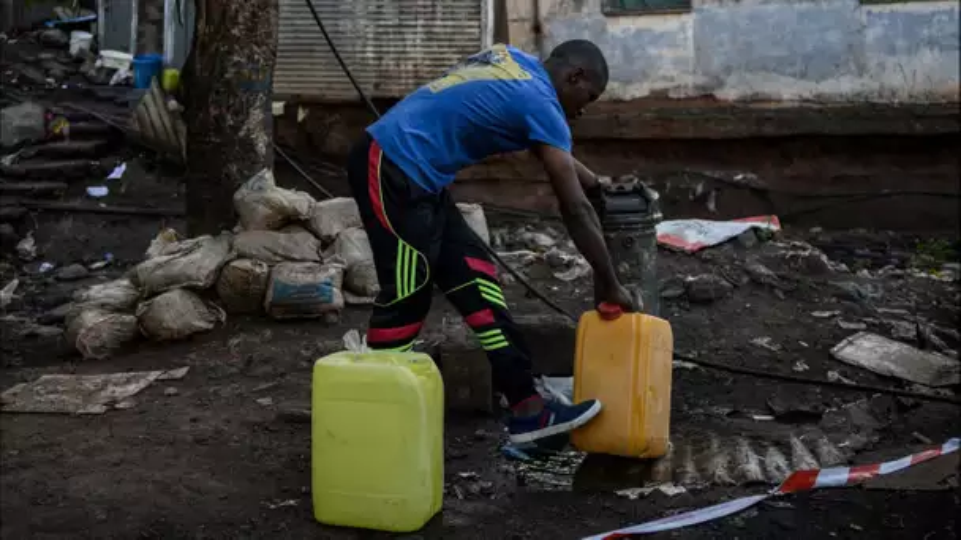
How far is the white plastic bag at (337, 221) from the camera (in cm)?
650.4
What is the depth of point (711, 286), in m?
6.602
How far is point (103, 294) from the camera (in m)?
6.074
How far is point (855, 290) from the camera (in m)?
6.938
